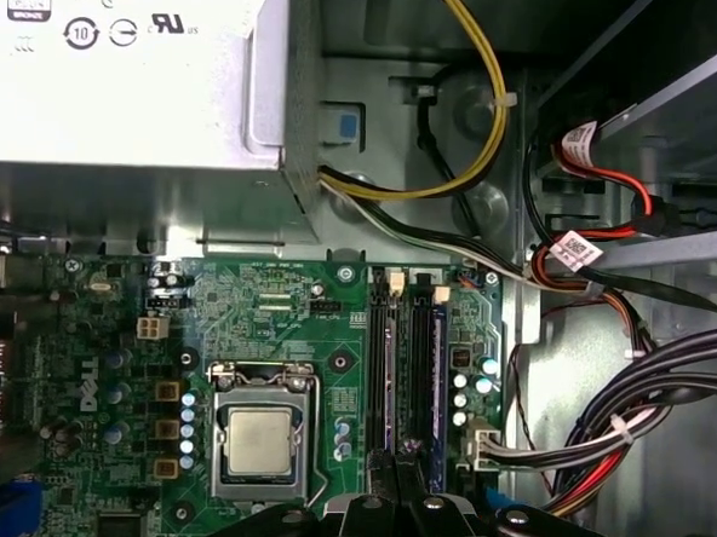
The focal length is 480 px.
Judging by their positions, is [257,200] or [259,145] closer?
[259,145]

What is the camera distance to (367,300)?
23.8cm

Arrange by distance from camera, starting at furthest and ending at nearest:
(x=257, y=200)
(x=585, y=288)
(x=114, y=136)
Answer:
(x=585, y=288) → (x=257, y=200) → (x=114, y=136)

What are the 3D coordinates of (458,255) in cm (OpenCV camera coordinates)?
(5.1, -0.6, 24.4)

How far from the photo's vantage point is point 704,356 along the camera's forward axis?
173 millimetres

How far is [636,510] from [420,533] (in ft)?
0.764

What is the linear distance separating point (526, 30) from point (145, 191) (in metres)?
0.184

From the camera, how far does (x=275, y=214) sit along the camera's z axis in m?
0.155

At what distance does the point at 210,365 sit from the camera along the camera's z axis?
0.231 m

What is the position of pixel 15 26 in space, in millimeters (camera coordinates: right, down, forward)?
(-69, -49, 97)

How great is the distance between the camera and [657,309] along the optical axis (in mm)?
200

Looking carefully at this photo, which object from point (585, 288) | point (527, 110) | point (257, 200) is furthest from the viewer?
point (527, 110)

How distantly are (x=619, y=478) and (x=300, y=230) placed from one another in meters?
0.224

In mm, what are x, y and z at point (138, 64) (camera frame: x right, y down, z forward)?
(-44, -41, 98)

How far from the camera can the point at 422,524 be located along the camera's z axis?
0.096 metres

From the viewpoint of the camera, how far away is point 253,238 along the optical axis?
231 mm

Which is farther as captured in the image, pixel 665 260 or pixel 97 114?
pixel 665 260

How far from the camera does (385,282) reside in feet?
0.781

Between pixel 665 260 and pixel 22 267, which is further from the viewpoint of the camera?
pixel 22 267

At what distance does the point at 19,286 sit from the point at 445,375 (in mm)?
198

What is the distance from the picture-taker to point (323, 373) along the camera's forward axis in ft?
0.777

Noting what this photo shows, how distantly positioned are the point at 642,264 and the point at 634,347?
0.072 metres

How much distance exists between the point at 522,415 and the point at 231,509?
0.151 m
